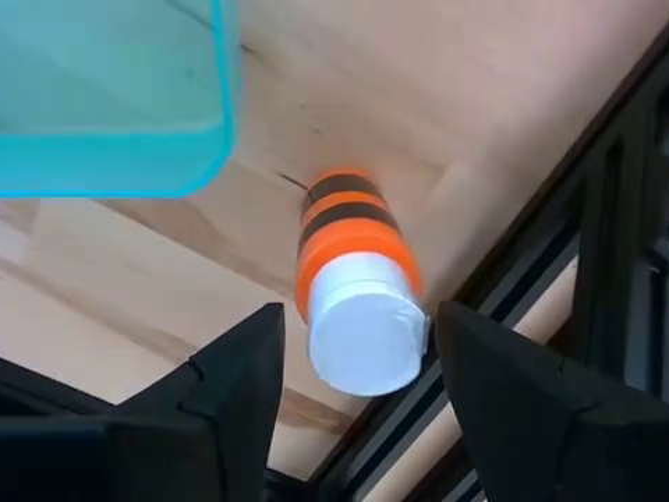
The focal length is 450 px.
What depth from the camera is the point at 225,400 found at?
6.2cm

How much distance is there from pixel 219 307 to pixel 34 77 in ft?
0.373

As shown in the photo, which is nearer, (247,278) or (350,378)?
(350,378)

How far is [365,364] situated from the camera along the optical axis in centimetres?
9.9

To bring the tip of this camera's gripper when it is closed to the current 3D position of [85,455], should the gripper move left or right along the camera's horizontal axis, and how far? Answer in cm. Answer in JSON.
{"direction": "left", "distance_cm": 2.9}

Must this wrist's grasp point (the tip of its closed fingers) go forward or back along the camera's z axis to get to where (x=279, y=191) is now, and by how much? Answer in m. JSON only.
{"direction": "forward", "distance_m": 0.073}

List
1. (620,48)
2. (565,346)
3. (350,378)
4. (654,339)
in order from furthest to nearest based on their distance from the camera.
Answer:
(565,346), (620,48), (654,339), (350,378)

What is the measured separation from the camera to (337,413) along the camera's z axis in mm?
230

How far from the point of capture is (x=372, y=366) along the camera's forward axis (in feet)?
0.324

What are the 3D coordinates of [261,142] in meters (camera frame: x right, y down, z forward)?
(-0.028, -0.042, 0.175)

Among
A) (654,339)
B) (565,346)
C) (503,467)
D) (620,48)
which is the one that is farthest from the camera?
(565,346)

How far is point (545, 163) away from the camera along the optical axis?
0.182 metres

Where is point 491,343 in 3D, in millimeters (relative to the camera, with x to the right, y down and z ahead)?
(28, 17, 81)

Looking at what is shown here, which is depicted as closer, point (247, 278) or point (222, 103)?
point (222, 103)

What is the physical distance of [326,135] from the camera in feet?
0.572

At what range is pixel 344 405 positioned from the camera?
0.228m

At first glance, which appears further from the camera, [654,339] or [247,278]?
[247,278]

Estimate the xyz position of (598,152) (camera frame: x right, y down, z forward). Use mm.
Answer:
(96, -36, 165)

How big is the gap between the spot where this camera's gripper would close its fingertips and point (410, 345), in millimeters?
14

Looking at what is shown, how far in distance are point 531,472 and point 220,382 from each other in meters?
0.049

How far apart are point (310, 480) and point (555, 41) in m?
0.236

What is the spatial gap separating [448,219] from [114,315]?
153mm

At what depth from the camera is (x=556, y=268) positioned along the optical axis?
0.598 ft

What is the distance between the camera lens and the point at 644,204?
137 mm

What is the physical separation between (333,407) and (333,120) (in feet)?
0.459

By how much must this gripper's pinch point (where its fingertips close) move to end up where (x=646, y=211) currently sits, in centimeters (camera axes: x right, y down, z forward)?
(8.4, -3.0, 2.6)
